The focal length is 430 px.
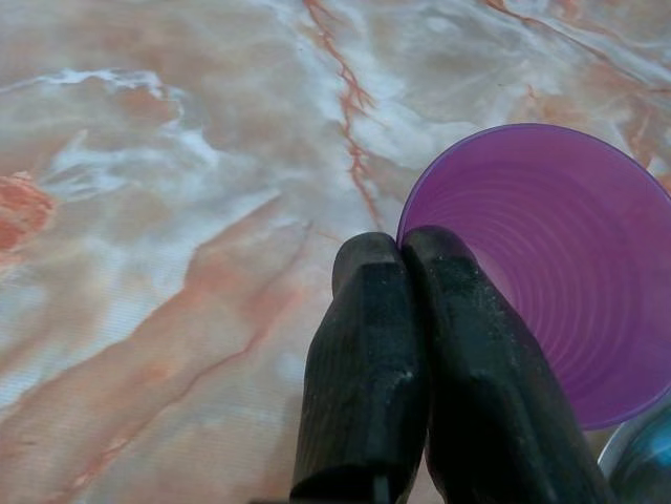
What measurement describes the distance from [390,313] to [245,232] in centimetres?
14.4

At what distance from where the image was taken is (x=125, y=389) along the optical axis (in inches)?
5.97

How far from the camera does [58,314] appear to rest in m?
0.162

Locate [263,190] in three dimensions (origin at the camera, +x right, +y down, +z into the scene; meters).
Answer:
(-0.035, -0.029, 0.215)

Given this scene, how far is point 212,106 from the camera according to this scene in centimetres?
24.2

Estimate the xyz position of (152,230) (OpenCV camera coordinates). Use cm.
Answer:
(-8.1, -0.8, 19.0)

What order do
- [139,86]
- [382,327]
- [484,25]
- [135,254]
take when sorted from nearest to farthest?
[382,327], [135,254], [139,86], [484,25]

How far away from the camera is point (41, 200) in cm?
18.8

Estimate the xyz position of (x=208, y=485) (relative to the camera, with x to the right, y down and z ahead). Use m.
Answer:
(-0.041, 0.079, 0.140)

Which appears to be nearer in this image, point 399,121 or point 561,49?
point 399,121

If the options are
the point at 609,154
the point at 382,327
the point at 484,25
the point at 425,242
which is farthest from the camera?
the point at 484,25

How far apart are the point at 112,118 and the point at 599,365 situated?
24.1 cm

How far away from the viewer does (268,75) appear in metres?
0.268

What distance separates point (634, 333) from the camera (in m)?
0.117

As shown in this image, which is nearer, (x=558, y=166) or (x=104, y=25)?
(x=558, y=166)

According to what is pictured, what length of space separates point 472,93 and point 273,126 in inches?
6.00

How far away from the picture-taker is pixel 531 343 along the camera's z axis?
62 millimetres

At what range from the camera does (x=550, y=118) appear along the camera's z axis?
1.006 feet

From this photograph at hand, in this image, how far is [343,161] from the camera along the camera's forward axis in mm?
238

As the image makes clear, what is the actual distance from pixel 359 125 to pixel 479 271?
200 millimetres

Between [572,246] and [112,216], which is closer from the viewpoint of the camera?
[572,246]

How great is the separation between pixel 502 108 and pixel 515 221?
18.7 centimetres

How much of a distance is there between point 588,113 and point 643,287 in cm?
25.7
